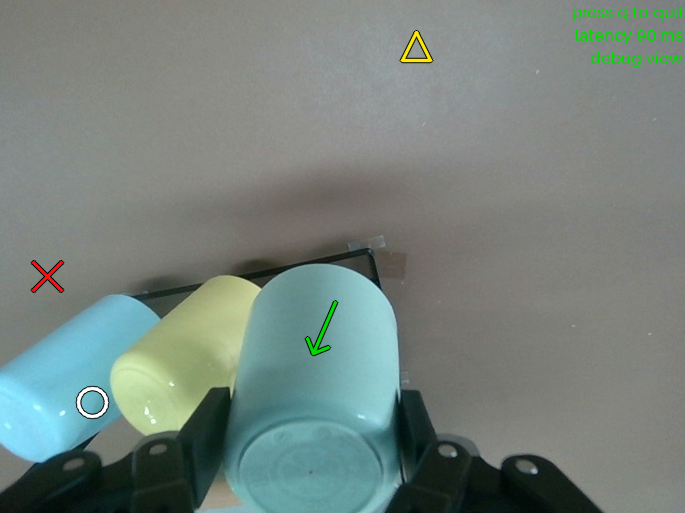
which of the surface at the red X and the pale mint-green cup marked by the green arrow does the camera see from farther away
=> surface at the red X
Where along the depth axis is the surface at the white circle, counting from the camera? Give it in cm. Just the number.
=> 21.8
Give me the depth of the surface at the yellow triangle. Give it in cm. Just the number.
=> 29.9
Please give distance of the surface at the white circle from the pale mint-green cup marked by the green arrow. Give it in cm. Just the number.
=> 15.1
